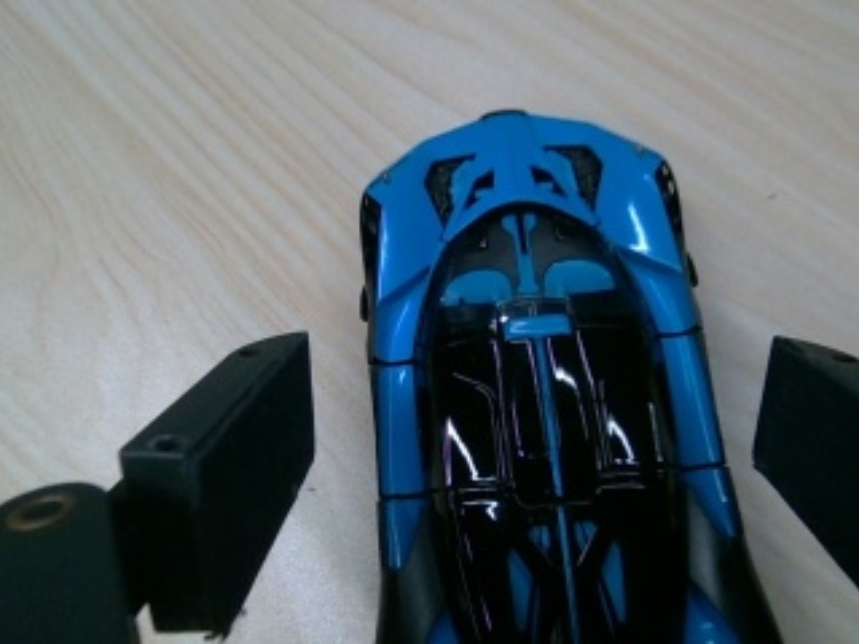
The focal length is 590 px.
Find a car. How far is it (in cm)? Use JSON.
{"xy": [562, 524], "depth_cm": 9.4}
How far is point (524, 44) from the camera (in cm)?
16.5
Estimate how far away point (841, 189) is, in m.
0.142
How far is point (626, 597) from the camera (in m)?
0.092
